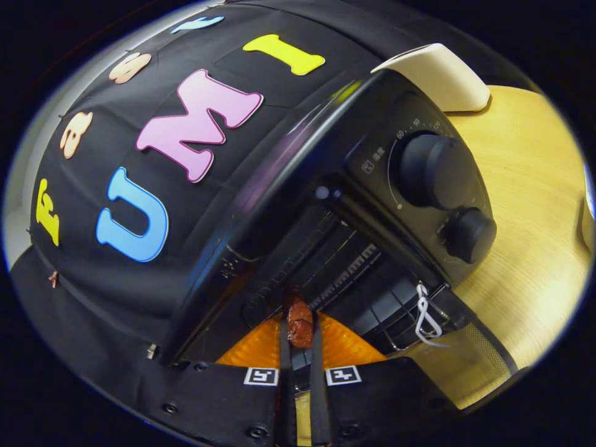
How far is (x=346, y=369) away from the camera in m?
0.060

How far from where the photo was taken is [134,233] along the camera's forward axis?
0.519 m

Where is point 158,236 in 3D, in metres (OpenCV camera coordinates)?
(-0.449, 0.044, 0.543)

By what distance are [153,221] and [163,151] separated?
9.95 inches

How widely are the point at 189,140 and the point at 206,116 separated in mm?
95

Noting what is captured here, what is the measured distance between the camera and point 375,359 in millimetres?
70

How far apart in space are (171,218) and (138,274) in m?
0.293

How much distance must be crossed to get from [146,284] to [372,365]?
0.783 meters

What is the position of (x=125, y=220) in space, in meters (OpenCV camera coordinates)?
(-0.577, -0.022, 0.499)

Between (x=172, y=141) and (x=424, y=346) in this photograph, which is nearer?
(x=424, y=346)

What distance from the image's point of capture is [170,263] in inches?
22.53

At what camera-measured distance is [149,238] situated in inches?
21.10

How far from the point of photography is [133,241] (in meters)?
0.523

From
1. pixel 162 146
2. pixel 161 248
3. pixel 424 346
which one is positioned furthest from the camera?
pixel 161 248

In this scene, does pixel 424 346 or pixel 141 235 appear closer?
pixel 424 346

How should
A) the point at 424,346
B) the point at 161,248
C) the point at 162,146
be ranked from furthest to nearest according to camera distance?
the point at 161,248
the point at 162,146
the point at 424,346

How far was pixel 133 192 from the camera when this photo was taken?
0.485 metres

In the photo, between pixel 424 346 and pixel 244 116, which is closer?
pixel 424 346

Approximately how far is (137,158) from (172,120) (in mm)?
174

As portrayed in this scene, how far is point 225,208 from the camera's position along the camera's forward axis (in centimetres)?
56.1

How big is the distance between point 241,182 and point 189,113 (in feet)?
1.021

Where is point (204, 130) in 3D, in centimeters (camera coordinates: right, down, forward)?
(-26.7, -31.1, 48.2)

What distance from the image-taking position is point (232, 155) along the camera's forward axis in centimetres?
52.1
